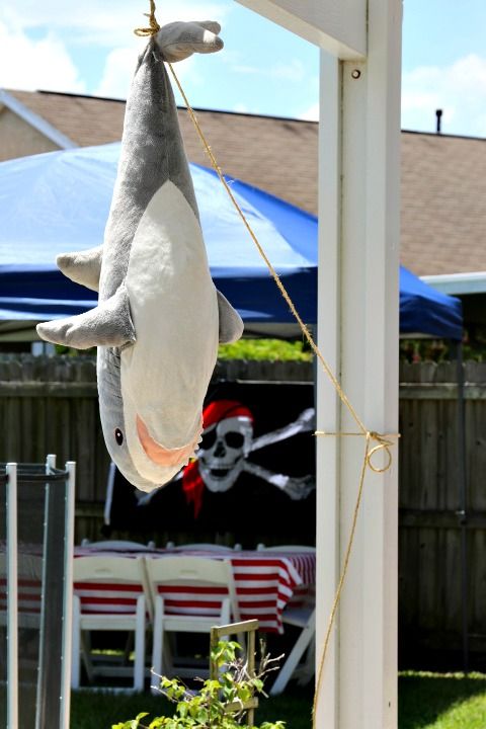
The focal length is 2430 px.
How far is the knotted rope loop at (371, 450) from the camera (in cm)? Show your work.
Edges: (314, 433), (397, 442)
Real span ~ 20.3 cm
Apparent span = sqrt((397 - 314)**2 + (442 - 433)**2) = 83 px
Distance from the camera = focal length * real span / apparent span = 2430 * 20.3 / 83 = 594.3 cm
